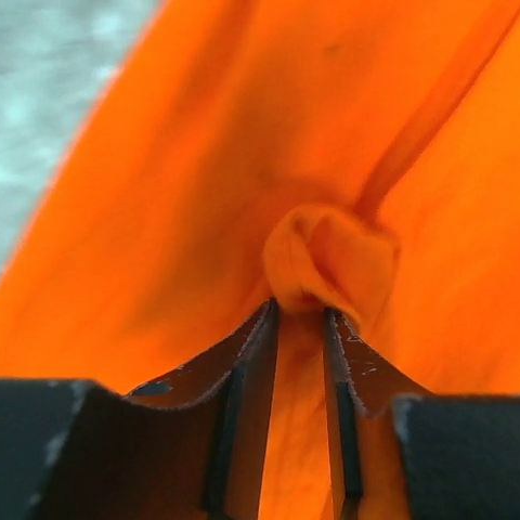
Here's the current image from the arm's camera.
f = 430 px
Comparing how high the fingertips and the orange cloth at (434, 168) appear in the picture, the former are lower.
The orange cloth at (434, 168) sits 6.0 inches from the camera.
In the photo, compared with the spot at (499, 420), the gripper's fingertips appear higher.
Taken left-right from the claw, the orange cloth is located 1.9 inches right.
